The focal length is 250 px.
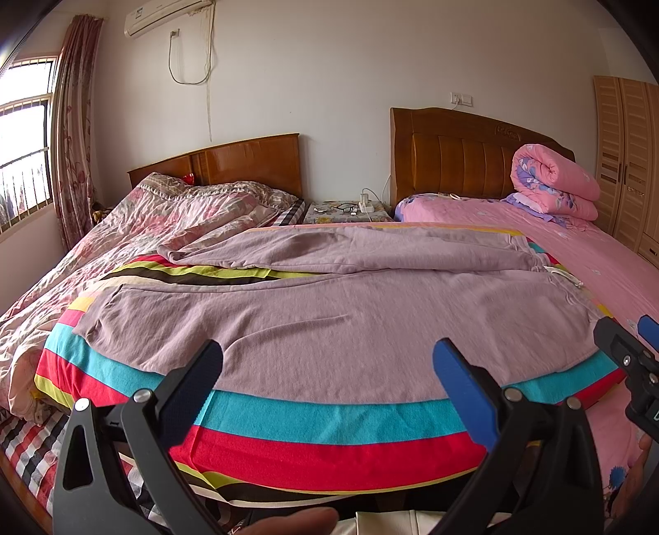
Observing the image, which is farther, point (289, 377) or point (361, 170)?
point (361, 170)

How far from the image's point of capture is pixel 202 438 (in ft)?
0.627

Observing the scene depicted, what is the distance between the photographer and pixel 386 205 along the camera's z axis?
5.585 feet

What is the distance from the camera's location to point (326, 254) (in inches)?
20.01

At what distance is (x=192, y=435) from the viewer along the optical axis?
0.630 ft

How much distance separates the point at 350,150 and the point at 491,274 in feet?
4.743

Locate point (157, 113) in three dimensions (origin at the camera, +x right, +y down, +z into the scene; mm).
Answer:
(-1371, -1264, 1400)

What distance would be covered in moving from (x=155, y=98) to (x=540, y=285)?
2484 mm

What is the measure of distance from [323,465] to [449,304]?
28.2 cm

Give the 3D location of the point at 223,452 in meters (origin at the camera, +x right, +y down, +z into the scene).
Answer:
(-0.100, 0.172, 0.182)

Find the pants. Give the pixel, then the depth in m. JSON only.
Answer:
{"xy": [330, 325], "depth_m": 0.336}

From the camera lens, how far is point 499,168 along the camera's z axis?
140.4cm

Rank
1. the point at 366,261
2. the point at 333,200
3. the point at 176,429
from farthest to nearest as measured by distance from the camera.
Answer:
the point at 333,200, the point at 366,261, the point at 176,429

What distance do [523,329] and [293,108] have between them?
5.703 feet

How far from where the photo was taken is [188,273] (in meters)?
0.460

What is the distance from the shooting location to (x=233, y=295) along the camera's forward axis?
1.301 ft

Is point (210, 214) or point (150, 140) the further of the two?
point (150, 140)

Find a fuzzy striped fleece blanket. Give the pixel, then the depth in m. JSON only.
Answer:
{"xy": [313, 416], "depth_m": 0.222}

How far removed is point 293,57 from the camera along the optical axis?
1.263 m
